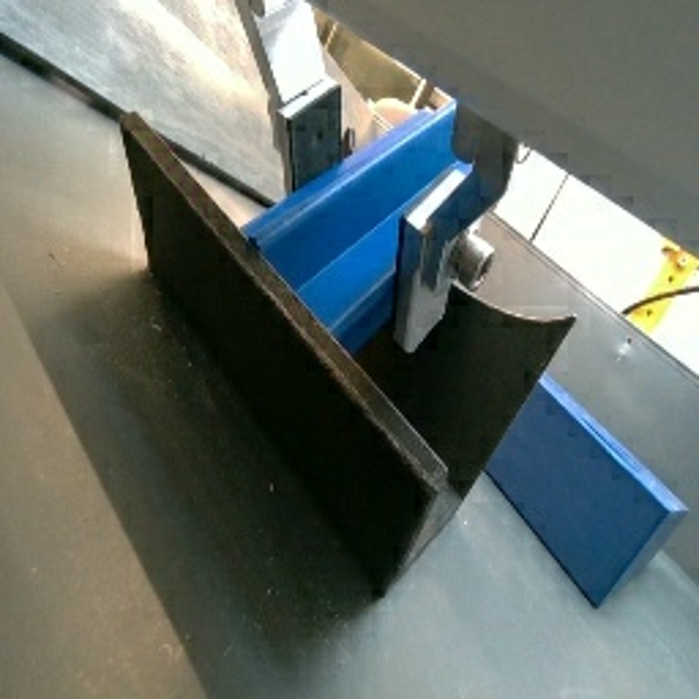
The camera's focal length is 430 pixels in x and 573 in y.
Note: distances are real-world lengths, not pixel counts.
Please determine how far apart the spot at pixel 522,648 and the spot at pixel 487,402 are.
=> Roughly 6.5 cm.
The spot at pixel 582,424 is how far from the camera?
=> Roughly 22.0 cm.
Is the spot at pixel 487,402 farther from the camera than the spot at pixel 643,364? Return a boolean.
=> False
Of the two, the spot at pixel 522,648 and the spot at pixel 42,511, which is closest to the camera?
=> The spot at pixel 42,511.
